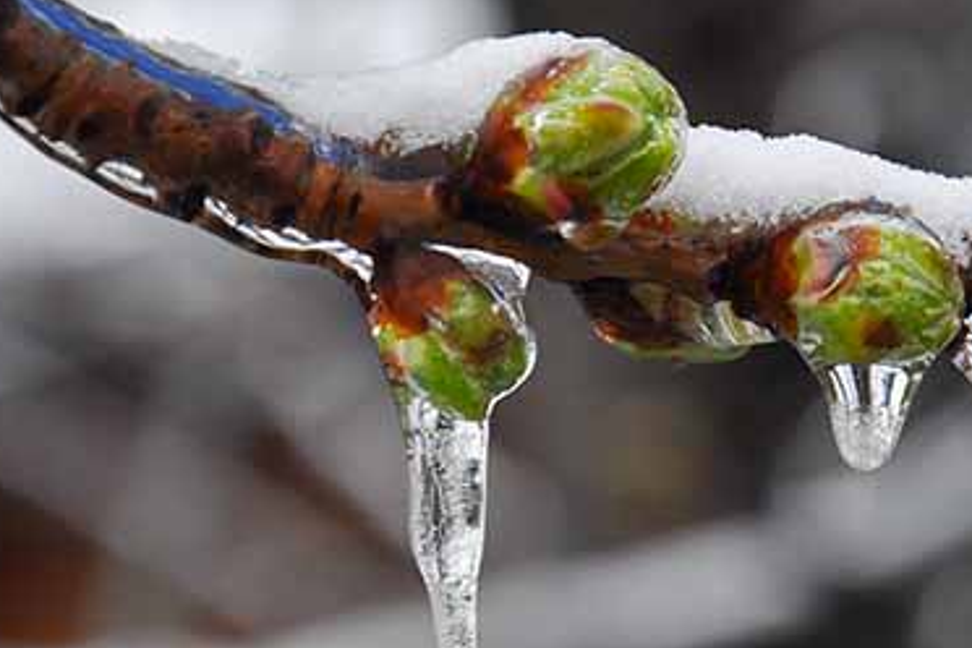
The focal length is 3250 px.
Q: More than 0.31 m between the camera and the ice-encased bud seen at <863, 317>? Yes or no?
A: no
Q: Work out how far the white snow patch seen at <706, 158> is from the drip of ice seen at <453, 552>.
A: 0.037 m
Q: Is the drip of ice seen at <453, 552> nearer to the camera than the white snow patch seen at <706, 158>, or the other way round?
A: the white snow patch
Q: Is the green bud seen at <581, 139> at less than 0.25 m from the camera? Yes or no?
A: yes
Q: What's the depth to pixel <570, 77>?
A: 0.153 m
